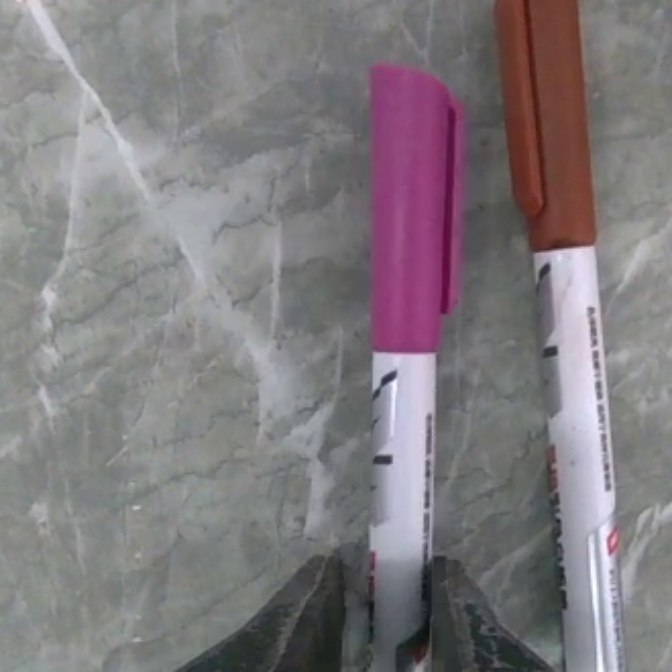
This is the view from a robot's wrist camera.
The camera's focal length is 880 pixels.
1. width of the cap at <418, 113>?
0.013m
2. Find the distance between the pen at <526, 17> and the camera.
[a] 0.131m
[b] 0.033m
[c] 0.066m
[a]
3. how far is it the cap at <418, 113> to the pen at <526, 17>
0.023m
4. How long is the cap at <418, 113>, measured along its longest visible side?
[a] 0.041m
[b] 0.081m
[a]
